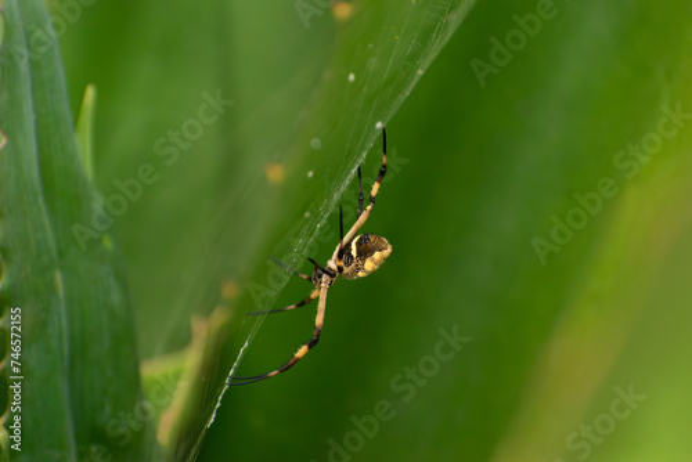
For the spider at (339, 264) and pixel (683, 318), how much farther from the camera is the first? 29 mm more distance.
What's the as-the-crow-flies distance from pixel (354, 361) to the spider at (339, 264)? Around 28 mm.
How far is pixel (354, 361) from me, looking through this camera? 169 mm.
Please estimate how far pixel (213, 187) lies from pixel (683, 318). Somewhere around 83 mm.
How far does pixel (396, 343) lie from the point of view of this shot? That's 170 mm.
